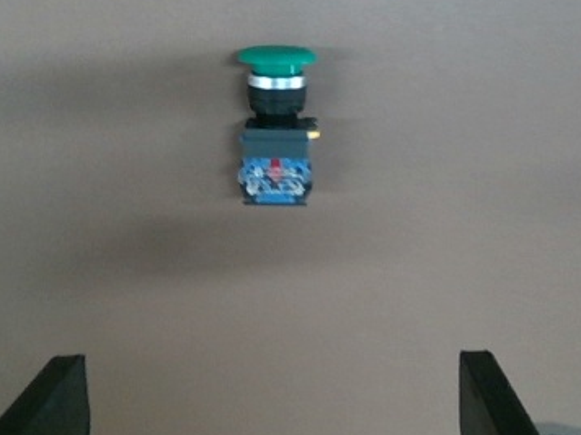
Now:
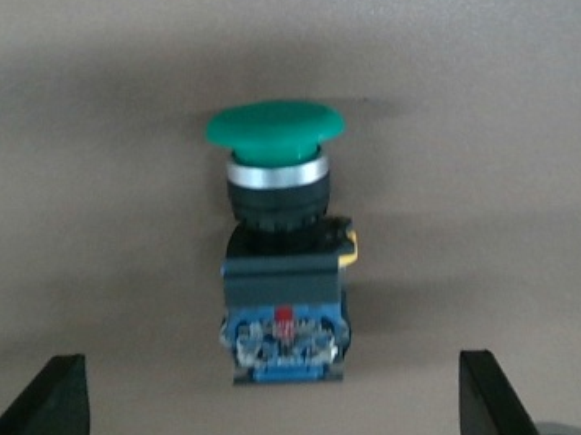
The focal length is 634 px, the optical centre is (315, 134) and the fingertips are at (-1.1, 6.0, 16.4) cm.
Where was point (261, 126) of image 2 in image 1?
[271, 53]
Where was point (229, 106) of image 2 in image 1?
[250, 44]
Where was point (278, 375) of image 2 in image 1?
[269, 200]
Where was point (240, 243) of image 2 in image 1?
[253, 121]
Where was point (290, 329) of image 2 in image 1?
[278, 172]
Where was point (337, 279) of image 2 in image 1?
[306, 145]
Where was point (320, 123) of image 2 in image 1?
[305, 55]
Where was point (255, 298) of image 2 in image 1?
[259, 153]
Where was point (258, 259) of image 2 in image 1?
[263, 130]
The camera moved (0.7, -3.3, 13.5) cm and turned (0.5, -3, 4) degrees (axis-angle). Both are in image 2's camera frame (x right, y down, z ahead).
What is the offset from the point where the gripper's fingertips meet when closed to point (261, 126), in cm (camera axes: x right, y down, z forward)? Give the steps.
In image 1: (271, 53)
Lens distortion: small
Corrected for the turn = (271, 53) rotated by (-0.5, 3, -4) degrees = (299, 61)
Shift in y = 61 - 126 = -65 px
Pixels from centre = 61 - 134 = -73 px
Depth = (focal length * move down - pixels from centre * move ahead) / shift = (634 * (-3.3) - (-73) * 13.5) / (-65) = (-2092.2 - (-985.5)) / (-65) = -1106.7 / (-65) = 17.0 cm
Right of the camera = (x - centre x) * depth / focal length = (261 - 315) * 17.0 / 634 = -1.4 cm
Down from the camera = (y - centre y) * depth / focal length = (126 - 134) * 17.0 / 634 = -0.2 cm
From the fingertips = (right, down, depth) - fingertips = (-1.4, -0.2, 17.0) - (-1.1, 6.0, 16.4) = (-0.3, -6.2, 0.6) cm
Would closing now pinch that exact spot? no
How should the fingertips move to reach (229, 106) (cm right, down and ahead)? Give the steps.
In image 1: (250, 44)
Lens distortion: small
Corrected for the turn = (250, 44) rotated by (-0.5, 3, -4) degrees = (278, 54)
Shift in y = 54 - 106 = -52 px
Pixels from centre = 54 - 134 = -80 px
Depth = (focal length * move down - pixels from centre * move ahead) / shift = (634 * (-3.3) - (-80) * 13.5) / (-52) = (-2092.2 - (-1080)) / (-52) = -1012.2 / (-52) = 19.5 cm
Right of the camera = (x - centre x) * depth / focal length = (229 - 315) * 19.5 / 634 = -2.6 cm
Down from the camera = (y - centre y) * depth / focal length = (106 - 134) * 19.5 / 634 = -0.9 cm
From the fingertips = (right, down, depth) - fingertips = (-2.6, -0.9, 19.5) - (-1.1, 6.0, 16.4) = (-1.5, -6.9, 3.1) cm
Would closing now pinch that exact spot? no
